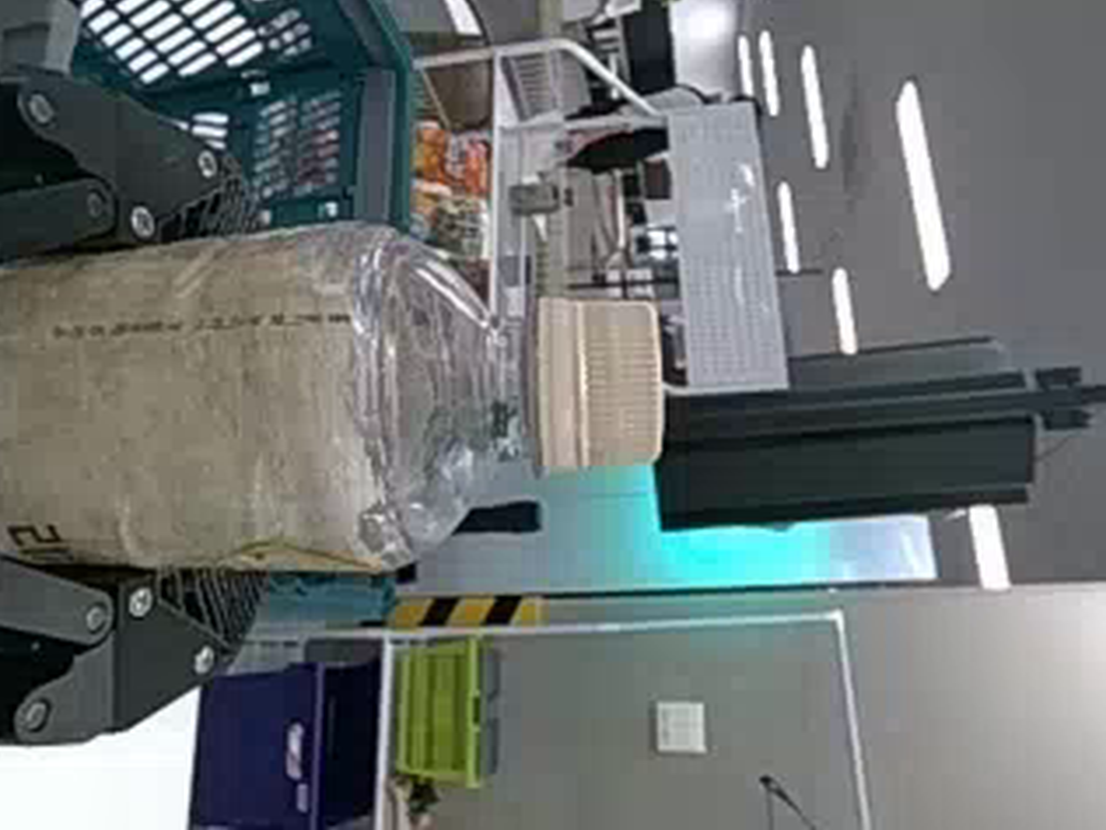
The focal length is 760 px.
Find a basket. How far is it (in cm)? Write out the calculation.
Pixel: (449, 670)
Edge pixels: (448, 646), (448, 782)
Size in the image = 782 − 646 = 136 px
Actual size ≈ 31.5 cm
Depth = focal length × actual size / size in the image = 760 × 31.5 / 136 = 176.0 cm
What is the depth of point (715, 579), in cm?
215.7
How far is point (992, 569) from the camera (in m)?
3.375
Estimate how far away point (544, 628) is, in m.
1.894
